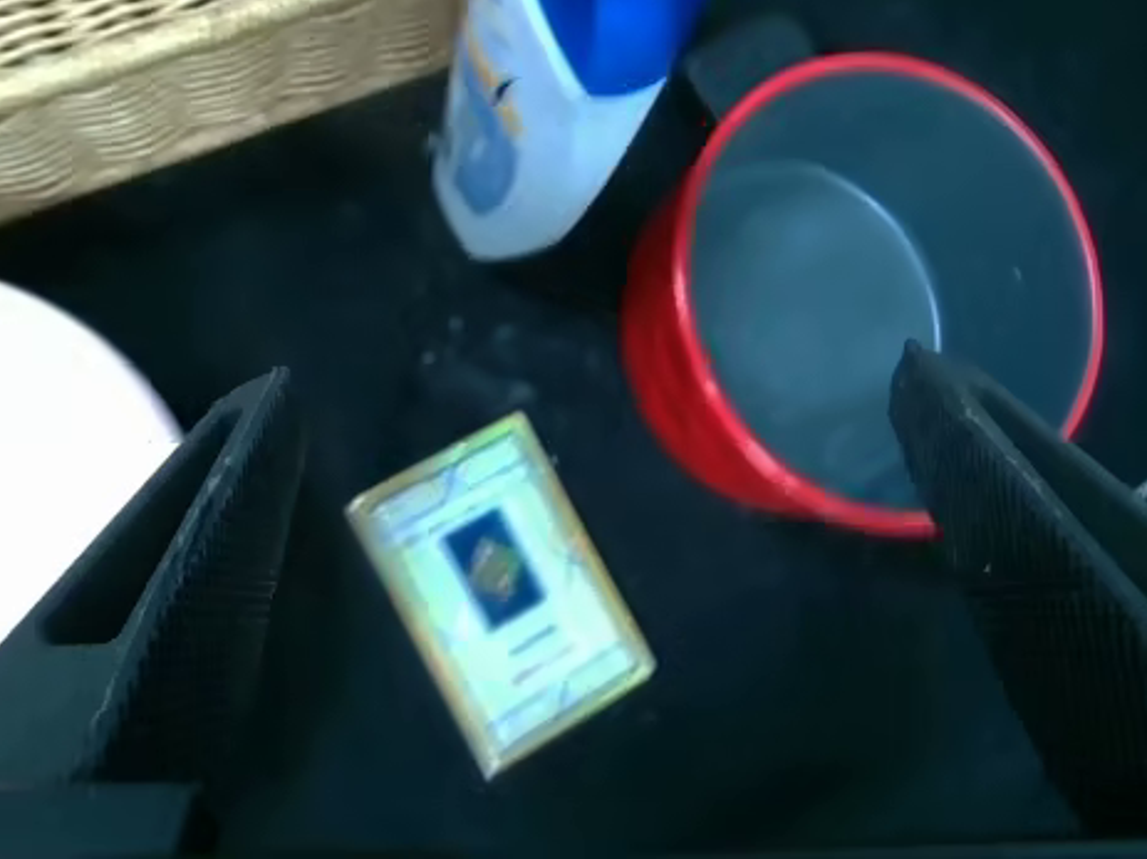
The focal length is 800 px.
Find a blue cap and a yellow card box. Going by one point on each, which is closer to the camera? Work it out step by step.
Blue cap: pixel (623, 8), depth ≈ 14.0 cm
Yellow card box: pixel (466, 523), depth ≈ 25.6 cm
Depths: 14.0 < 25.6
Closer: blue cap
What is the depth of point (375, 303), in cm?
27.4
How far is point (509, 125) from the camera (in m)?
0.19
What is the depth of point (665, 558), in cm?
28.4
